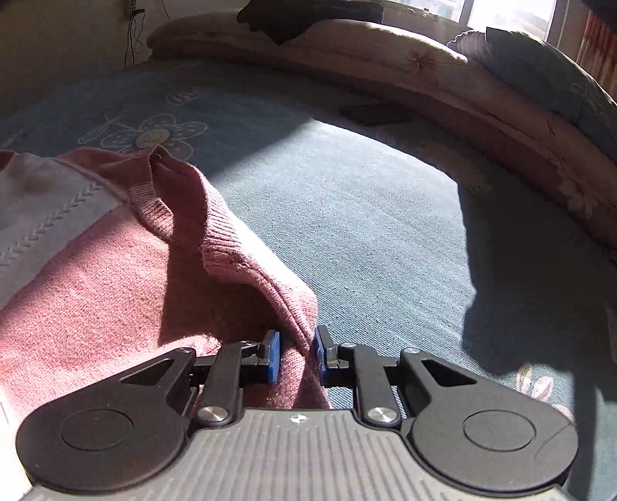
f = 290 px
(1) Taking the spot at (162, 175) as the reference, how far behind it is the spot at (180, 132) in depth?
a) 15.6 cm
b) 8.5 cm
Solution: b)
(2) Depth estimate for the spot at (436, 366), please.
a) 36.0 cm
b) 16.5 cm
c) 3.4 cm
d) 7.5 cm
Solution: d)
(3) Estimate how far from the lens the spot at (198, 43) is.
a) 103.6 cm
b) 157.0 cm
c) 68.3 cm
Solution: c)
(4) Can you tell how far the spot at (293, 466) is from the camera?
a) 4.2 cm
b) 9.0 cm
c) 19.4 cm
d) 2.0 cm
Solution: a)
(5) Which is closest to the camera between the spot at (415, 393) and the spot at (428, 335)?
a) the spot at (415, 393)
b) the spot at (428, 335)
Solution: a)
